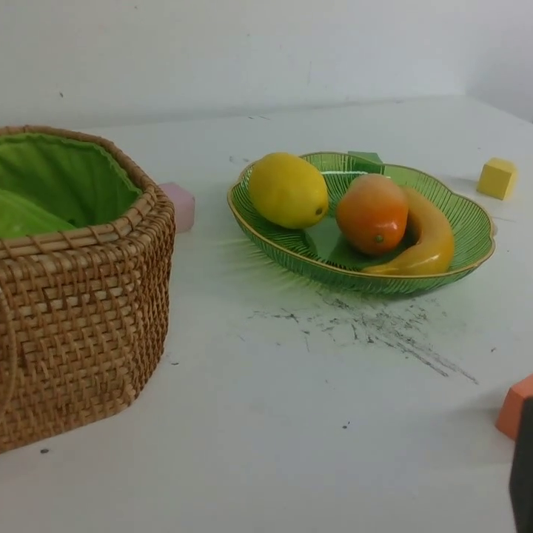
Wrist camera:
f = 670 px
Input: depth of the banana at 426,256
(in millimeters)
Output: 561 mm.
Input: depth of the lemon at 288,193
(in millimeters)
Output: 596 mm.
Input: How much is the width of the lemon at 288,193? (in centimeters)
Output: 7.5 cm.
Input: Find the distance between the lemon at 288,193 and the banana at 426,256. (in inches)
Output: 5.3 in.
